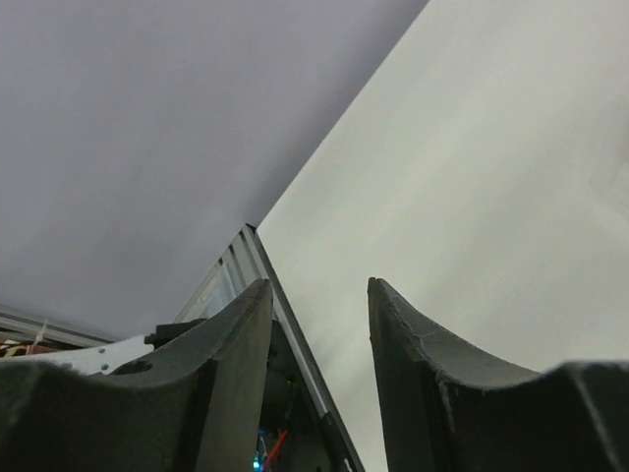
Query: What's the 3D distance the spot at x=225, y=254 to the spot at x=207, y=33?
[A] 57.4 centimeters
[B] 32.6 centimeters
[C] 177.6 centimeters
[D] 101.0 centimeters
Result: [B]
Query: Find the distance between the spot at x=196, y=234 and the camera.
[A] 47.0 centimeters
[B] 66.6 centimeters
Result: [B]
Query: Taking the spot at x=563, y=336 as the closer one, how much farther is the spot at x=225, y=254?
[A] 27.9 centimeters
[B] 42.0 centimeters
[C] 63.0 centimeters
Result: [B]
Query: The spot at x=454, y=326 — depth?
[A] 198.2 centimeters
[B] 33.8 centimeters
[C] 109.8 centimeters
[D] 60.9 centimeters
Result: [B]
